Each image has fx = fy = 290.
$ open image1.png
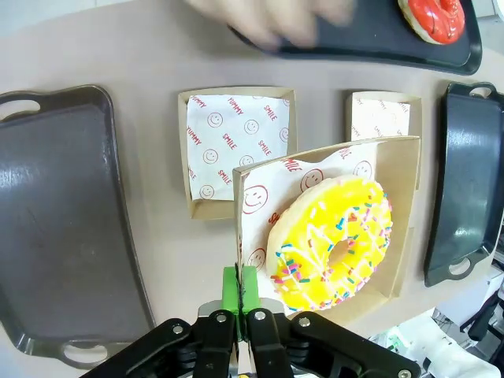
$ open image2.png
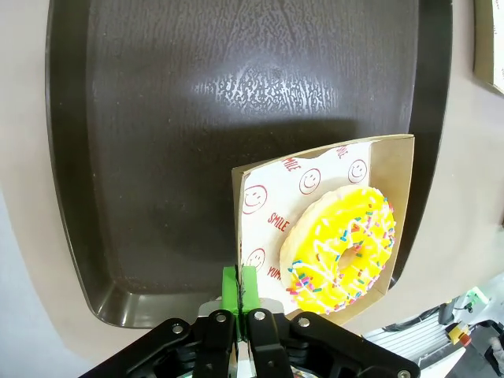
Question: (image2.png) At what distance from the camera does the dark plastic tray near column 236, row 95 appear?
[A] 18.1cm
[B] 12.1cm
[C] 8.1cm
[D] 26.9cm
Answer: [A]

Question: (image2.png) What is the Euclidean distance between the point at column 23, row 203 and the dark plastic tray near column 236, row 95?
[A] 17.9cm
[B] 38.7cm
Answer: [A]

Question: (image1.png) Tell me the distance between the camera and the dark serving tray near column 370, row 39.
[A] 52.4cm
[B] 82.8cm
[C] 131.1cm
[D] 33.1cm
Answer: [D]

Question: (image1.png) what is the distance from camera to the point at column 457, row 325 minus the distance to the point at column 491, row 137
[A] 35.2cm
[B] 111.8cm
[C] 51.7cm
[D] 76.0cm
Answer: [B]

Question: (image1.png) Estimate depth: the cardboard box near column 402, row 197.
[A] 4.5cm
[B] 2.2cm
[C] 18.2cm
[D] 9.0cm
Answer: [C]

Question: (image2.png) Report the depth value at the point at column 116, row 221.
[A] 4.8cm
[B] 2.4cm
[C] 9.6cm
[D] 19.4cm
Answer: [D]

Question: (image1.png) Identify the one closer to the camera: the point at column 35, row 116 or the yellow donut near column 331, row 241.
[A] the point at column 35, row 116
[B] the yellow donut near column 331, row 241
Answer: [B]

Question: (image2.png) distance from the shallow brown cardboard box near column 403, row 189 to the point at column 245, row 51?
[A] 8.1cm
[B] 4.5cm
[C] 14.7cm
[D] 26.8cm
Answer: [C]

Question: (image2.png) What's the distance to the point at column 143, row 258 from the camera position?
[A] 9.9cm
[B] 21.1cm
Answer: [B]

